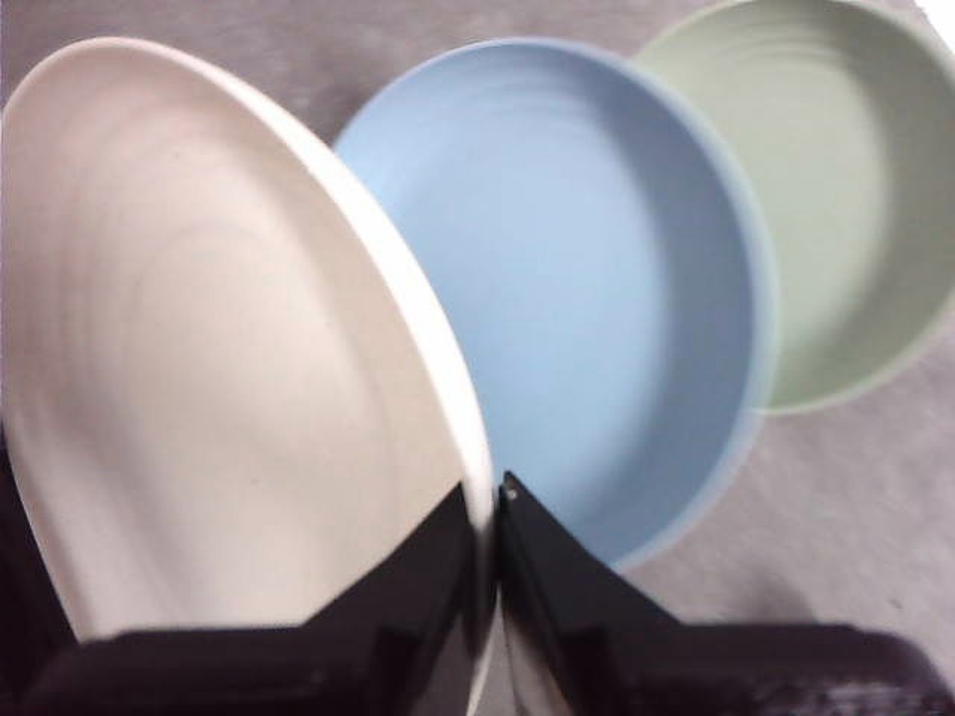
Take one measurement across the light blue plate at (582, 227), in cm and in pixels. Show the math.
Actual span ≈ 17.4 cm
Edge pixels: (479, 45), (707, 501)
Apparent span = √((707 - 479)² + (501 - 45)²) = 510 px
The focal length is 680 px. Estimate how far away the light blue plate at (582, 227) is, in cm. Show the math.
Depth = focal length · actual span / apparent span = 680 · 17.4 / 510 = 23.2 cm
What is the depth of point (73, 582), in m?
0.224
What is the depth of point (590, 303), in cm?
25.7
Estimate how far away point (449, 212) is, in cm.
28.1
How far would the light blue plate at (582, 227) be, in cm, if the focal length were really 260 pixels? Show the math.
Depth = focal length · actual span / apparent span = 260 · 17.4 / 510 = 8.9 cm
